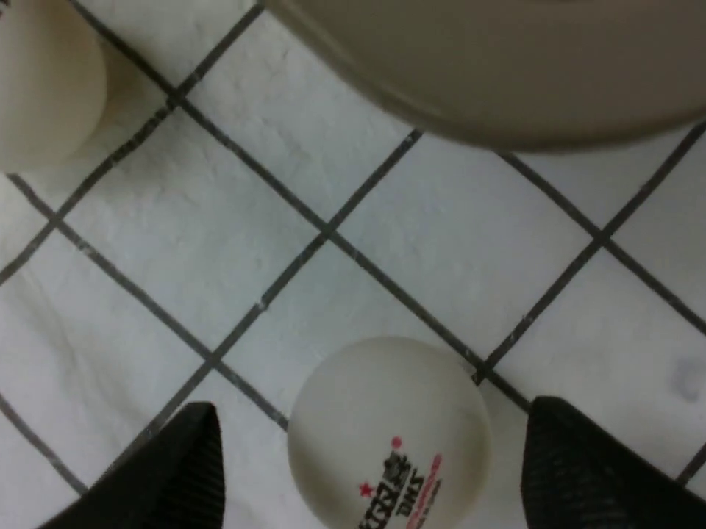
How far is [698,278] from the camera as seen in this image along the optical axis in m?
0.154

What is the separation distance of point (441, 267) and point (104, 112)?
8.7 cm

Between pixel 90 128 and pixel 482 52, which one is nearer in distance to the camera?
pixel 482 52

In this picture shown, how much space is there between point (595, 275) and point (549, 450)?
0.204 ft

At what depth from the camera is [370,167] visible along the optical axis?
0.157m

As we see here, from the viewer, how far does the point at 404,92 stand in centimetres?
6.8

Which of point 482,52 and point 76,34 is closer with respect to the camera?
point 482,52

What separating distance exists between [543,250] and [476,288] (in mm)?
18

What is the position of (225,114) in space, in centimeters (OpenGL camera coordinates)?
(-3.0, 3.5, -15.8)

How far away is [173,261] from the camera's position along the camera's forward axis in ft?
0.510

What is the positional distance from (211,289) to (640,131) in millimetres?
109

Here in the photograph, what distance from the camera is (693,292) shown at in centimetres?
15.4

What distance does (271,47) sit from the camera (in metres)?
0.159

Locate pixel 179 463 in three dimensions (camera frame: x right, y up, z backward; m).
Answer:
(-0.024, -0.028, -0.093)

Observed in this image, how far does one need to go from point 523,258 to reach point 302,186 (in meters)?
0.054

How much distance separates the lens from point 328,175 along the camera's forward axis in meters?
0.157

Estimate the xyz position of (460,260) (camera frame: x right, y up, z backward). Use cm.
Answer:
(2.5, 0.1, -15.5)

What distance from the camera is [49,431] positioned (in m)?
0.153

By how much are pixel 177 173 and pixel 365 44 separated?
9.9cm

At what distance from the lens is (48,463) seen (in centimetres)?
15.3
